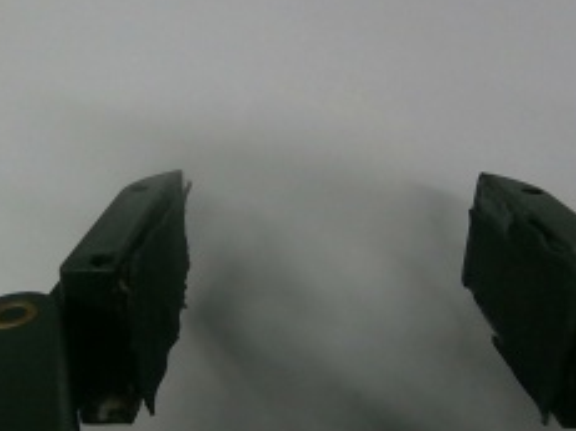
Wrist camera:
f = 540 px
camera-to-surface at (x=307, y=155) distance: 5.3 inches
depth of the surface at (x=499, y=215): 3.5 inches
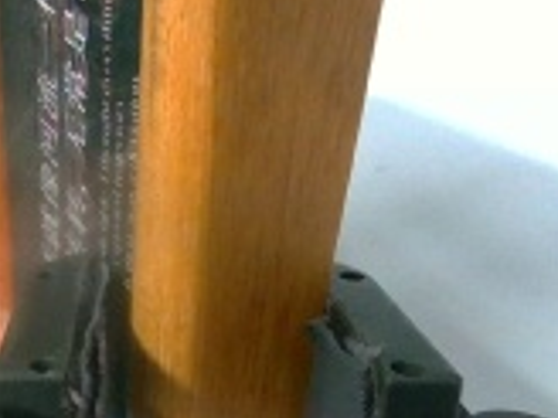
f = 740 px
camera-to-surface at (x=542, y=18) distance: 10.0 inches
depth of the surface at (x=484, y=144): 9.0 inches
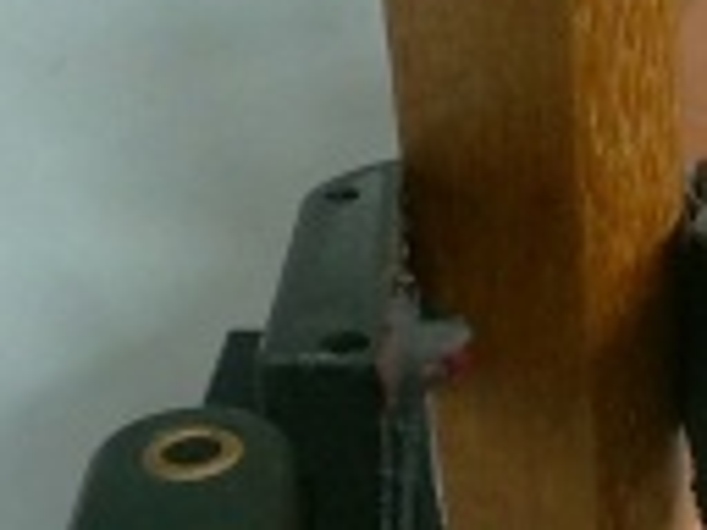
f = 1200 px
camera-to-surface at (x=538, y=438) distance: 3.8 inches
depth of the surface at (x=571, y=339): 3.5 inches
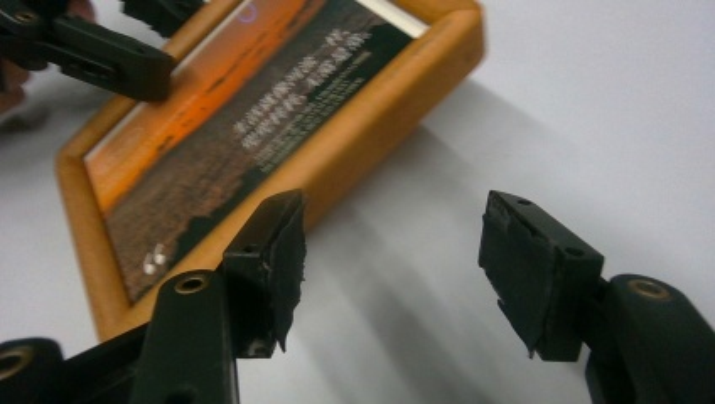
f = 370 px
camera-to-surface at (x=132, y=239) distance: 5.5 inches
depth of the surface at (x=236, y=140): 5.5 inches
